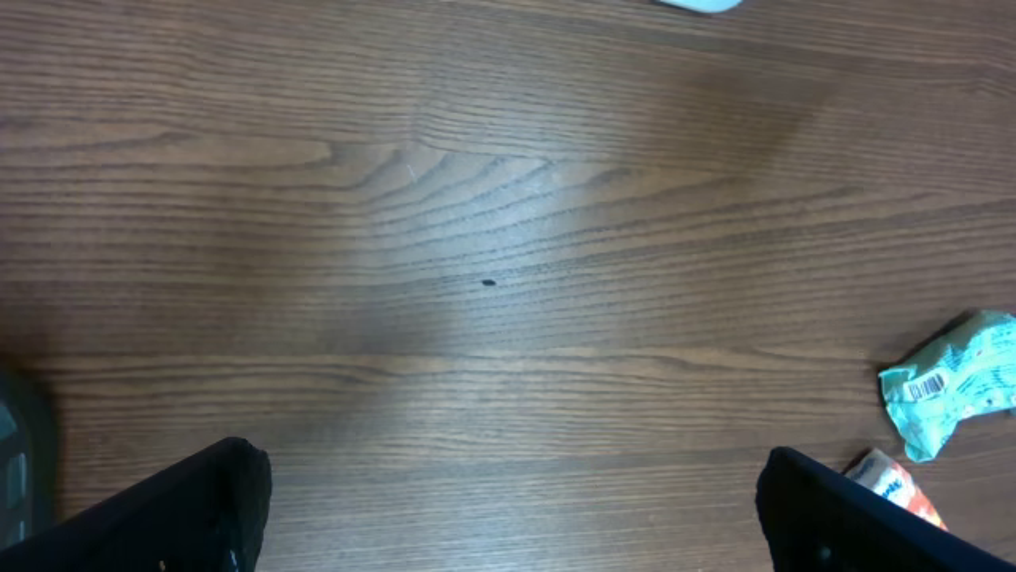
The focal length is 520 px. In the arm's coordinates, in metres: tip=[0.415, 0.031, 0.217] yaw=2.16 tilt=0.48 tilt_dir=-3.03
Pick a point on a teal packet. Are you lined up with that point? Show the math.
Teal packet: at (950, 386)
Spot straight below the gripper: (422, 329)
Gap right in the image ~ 0.381 m
Gap up in the image ~ -0.045 m
Image right, in the arm's axes = (cos(yaw), sin(yaw)) = (cos(2.16), sin(2.16)) = (-0.556, 0.831)
Image up, in the arm's axes = (-sin(yaw), cos(yaw)) = (-0.831, -0.556)
Move = gap right * image right + gap up * image up = 0.381 * (-0.556, 0.831) + (-0.045) * (-0.831, -0.556) = (-0.174, 0.342) m
New position = tip + move = (0.415, 0.031) + (-0.174, 0.342) = (0.241, 0.373) m
Distance to move = sqrt((-0.174)**2 + 0.342**2) = 0.384 m
Lined up (within 0.02 m)? 0.384 >= 0.02, so no
